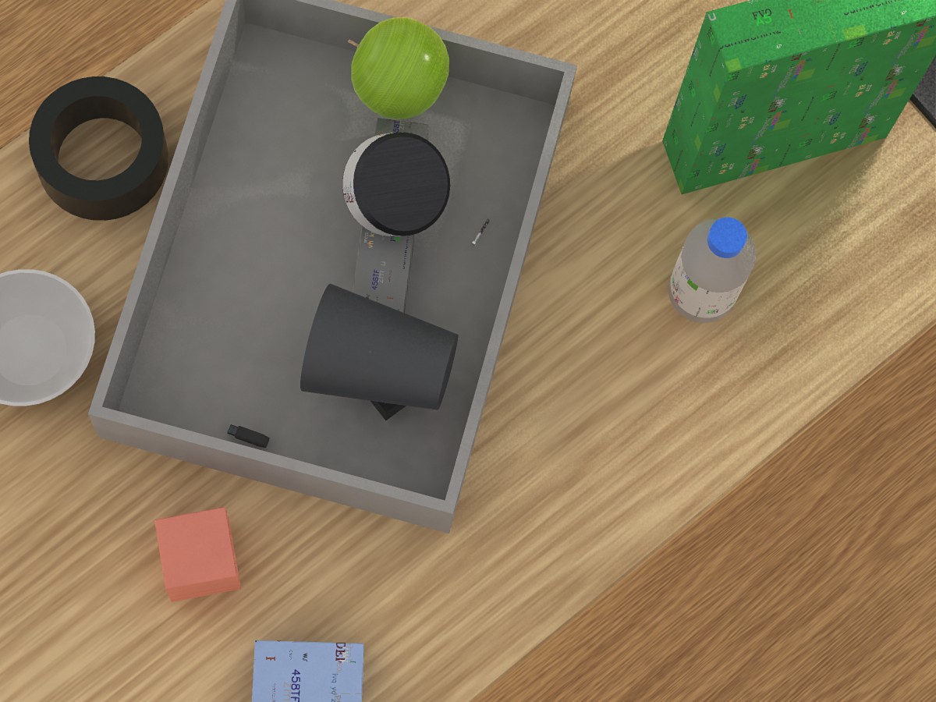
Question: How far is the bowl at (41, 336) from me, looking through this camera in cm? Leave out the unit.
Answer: 184

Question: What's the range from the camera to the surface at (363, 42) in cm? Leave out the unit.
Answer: 182

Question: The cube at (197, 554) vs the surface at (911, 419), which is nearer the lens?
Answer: cube at (197, 554)

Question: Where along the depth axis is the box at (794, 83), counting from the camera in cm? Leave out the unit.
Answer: 172

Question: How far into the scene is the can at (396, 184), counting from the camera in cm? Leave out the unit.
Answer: 180

